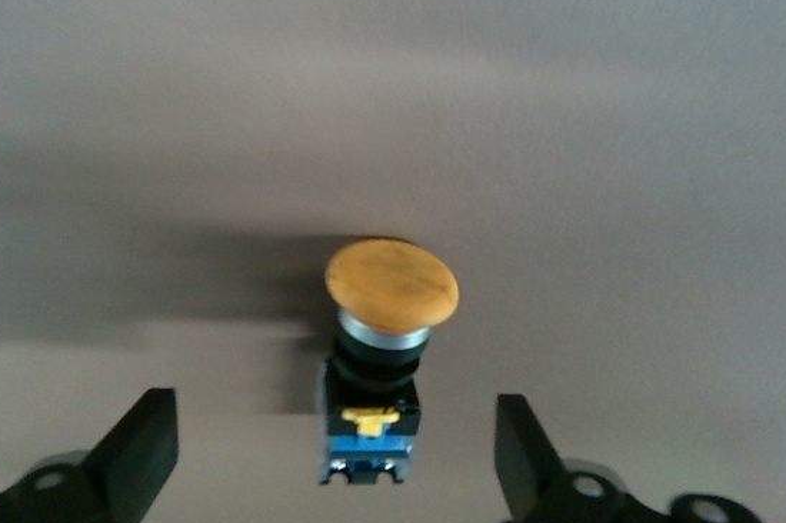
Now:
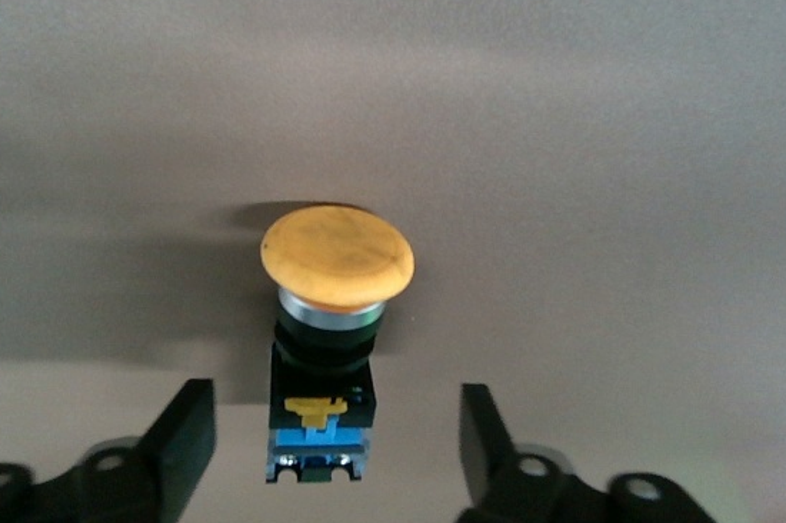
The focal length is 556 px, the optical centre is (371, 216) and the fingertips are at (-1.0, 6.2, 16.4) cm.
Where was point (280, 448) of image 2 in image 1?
[334, 453]
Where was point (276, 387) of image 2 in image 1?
[334, 398]
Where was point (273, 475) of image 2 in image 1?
[326, 477]
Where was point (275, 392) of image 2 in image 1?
[332, 402]
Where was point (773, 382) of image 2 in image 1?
[769, 393]
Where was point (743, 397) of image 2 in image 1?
[742, 406]
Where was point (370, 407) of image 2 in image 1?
[416, 417]
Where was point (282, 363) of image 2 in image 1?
[339, 377]
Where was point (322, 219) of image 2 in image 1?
[377, 252]
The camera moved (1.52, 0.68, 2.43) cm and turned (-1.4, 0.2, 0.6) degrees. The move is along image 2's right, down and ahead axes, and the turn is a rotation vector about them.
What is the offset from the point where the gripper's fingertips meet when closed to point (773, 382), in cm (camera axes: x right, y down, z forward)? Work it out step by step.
Match in image 1: (769, 393)
Lens distortion: small
With the camera's turn undone = (769, 393) rotated by (1.4, -0.2, -0.6) degrees = (765, 374)
Parallax in x = 765 − 773 = -8 px, too small to triangulate
Depth by eye ≈ 21.7 cm
Right of the camera ≈ 15.9 cm
Down from the camera ≈ 6.6 cm
From the fingertips = (right, down, depth) − fingertips = (15.9, 6.6, 21.7) − (-1.0, 6.2, 16.4) = (16.9, 0.4, 5.3) cm
Would the fingertips close on that exact spot? no
